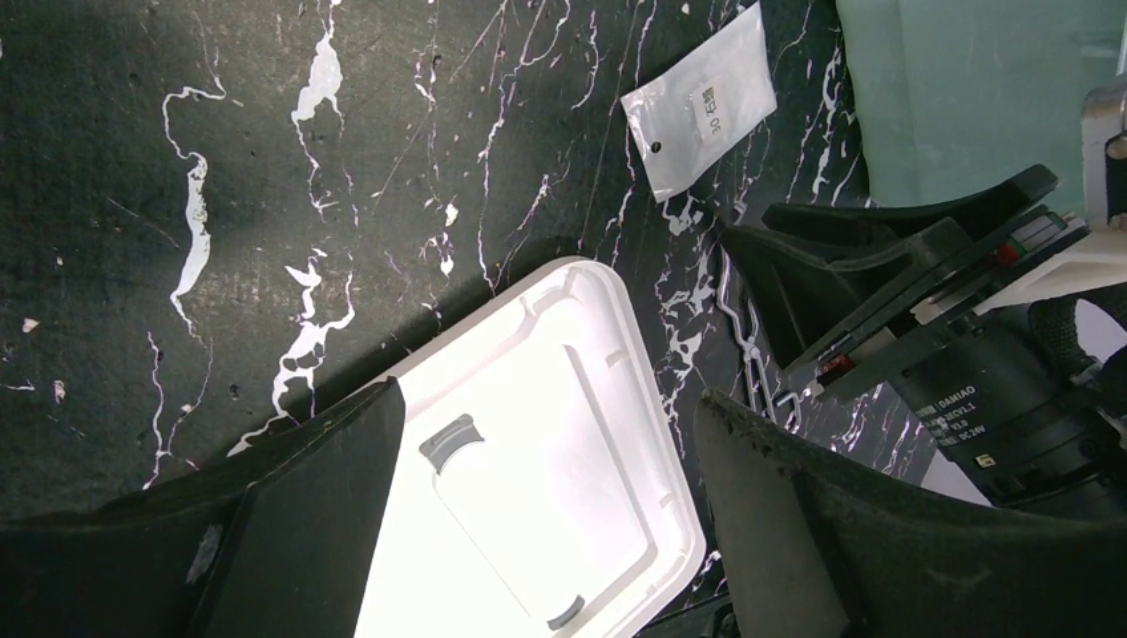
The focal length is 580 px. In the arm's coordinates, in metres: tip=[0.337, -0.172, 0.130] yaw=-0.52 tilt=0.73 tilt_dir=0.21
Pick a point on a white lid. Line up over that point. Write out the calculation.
White lid: at (541, 544)
Where the gripper would land: (395, 274)
Offset right in the image ≈ 0.068 m
Offset up in the image ≈ -0.180 m
Image right, in the arm's axes = (cos(yaw), sin(yaw)) = (cos(-0.52), sin(-0.52)) = (0.868, -0.497)
Image up, in the arm's axes = (-sin(yaw), cos(yaw)) = (0.497, 0.868)
Move = offset right * image right + offset up * image up = 0.068 * (0.868, -0.497) + (-0.180) * (0.497, 0.868) = (-0.030, -0.190) m
Target = tip + move = (0.337, -0.172) + (-0.030, -0.190) = (0.307, -0.362) m
Length of the move = sqrt((-0.030)^2 + (-0.190)^2) = 0.192 m
Lined up before moving (within 0.02 m)? 0.192 >= 0.02, so no
